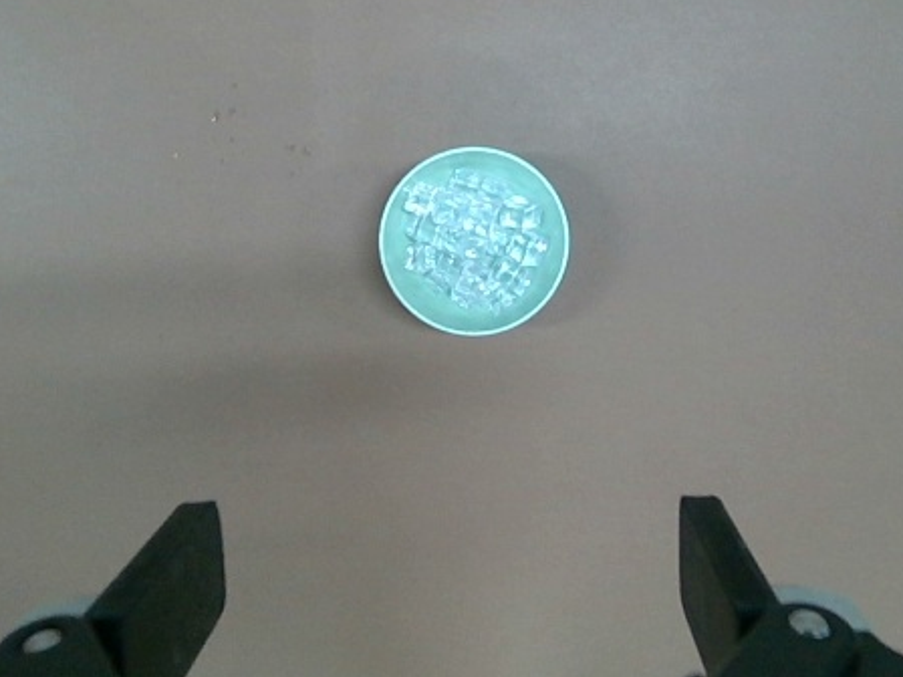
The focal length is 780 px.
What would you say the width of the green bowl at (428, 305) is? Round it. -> about 14 centimetres
